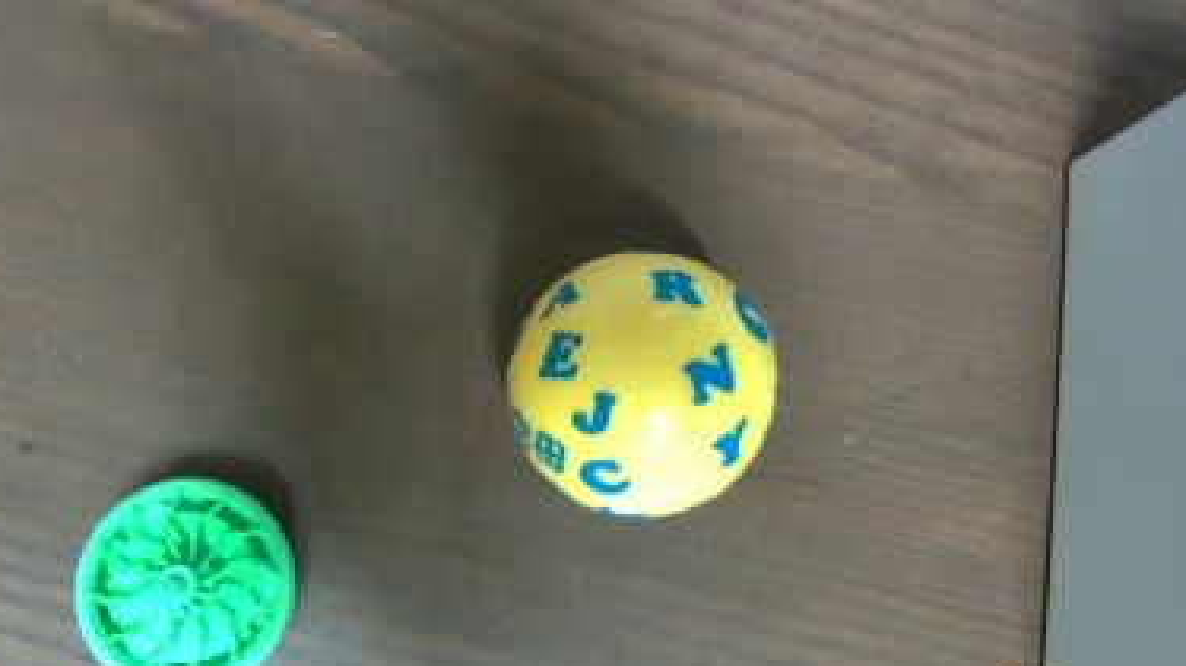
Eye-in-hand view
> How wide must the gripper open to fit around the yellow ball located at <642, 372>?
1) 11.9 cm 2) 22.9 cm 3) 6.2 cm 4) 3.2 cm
3
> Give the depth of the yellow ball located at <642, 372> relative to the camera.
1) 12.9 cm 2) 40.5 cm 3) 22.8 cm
3
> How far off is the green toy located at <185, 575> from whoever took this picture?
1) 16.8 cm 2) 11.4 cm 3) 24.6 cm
3
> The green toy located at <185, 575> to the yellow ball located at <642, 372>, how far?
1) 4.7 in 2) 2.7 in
1
